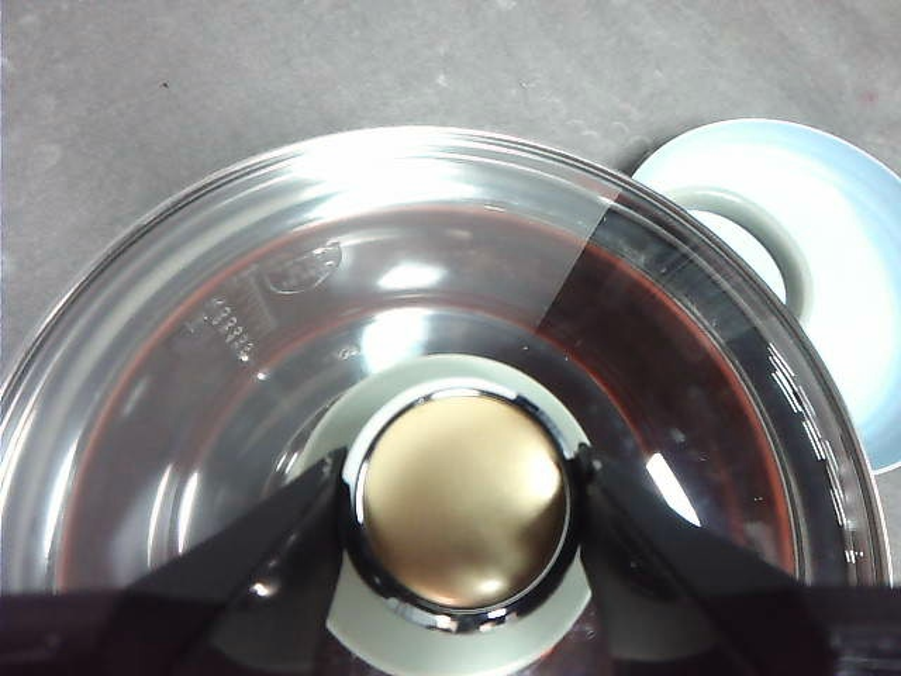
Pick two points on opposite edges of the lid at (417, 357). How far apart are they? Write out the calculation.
Actual size ≈ 22.7 cm
Edges: (22, 362), (814, 353)
Size in the image = √((814 − 22)² + (362 − 353)²) = 792 px
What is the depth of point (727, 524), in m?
0.202
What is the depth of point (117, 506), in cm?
18.8
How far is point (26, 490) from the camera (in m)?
0.169
